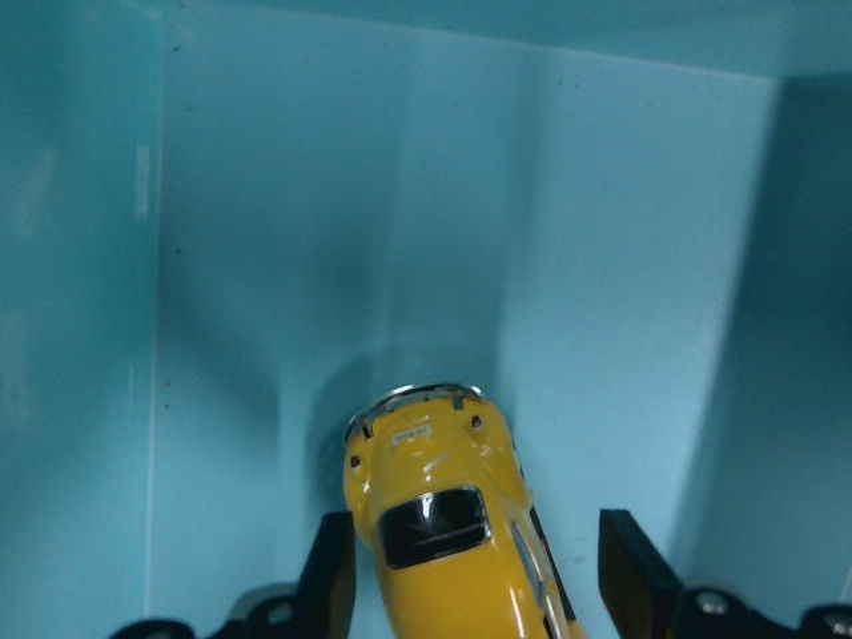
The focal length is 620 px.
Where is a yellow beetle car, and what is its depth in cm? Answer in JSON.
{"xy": [439, 499], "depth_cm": 15.2}
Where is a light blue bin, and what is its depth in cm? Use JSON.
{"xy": [282, 212], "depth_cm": 16.9}
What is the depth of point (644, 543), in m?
0.13
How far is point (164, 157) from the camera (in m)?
0.17
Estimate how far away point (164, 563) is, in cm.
19.6
